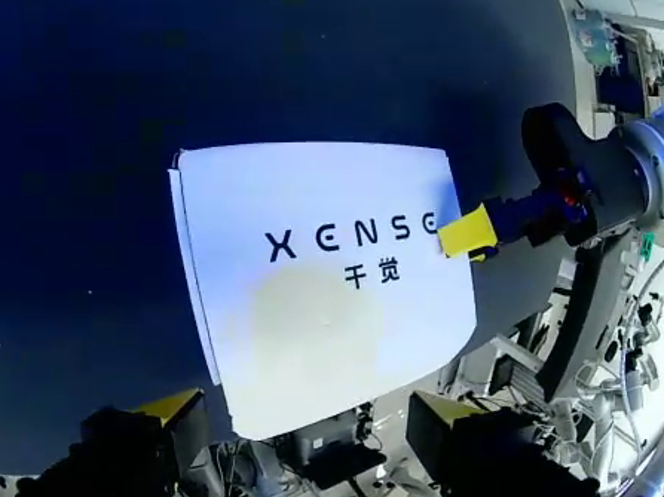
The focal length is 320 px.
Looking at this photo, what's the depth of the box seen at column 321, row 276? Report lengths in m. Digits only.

0.168

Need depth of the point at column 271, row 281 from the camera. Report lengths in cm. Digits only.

15.5

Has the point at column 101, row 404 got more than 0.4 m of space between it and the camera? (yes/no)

No.

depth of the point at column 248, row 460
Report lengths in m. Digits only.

0.956

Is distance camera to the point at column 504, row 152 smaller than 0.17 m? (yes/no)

No.

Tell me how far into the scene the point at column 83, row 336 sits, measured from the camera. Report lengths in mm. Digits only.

164

